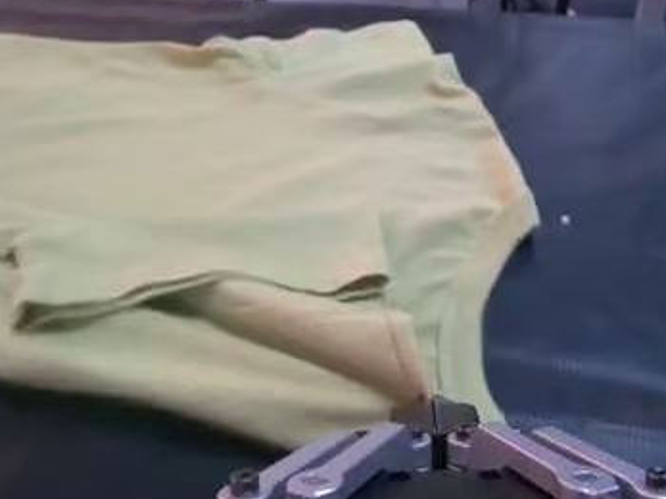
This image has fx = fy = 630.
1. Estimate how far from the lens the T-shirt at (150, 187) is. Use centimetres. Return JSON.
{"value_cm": 38.6}
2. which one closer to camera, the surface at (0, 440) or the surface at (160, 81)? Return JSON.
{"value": "surface at (0, 440)"}
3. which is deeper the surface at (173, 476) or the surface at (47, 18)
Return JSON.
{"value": "surface at (47, 18)"}
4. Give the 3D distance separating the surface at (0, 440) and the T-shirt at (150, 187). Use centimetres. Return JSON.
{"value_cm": 16.5}
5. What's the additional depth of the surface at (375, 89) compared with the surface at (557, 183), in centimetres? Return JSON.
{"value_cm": 9.0}
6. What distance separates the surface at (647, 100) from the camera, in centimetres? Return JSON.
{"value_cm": 42.0}
